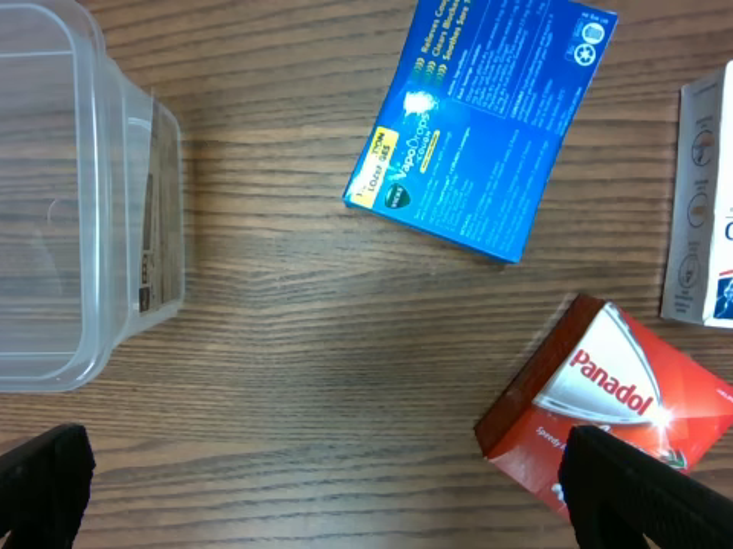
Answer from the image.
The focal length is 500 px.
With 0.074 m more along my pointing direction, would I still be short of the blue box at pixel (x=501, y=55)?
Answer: Yes
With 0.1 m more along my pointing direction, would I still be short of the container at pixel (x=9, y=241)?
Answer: Yes
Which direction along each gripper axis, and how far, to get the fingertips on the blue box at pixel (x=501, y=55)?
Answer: Right: 7.7 cm / up: 6.8 cm / forward: 15.8 cm
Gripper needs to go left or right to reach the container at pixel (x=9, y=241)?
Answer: Left
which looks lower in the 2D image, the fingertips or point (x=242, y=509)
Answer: Point (x=242, y=509)
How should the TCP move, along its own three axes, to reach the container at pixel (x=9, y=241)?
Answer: Left: 17.3 cm / down: 2.7 cm / forward: 18.3 cm
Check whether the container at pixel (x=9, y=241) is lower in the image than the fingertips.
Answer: No
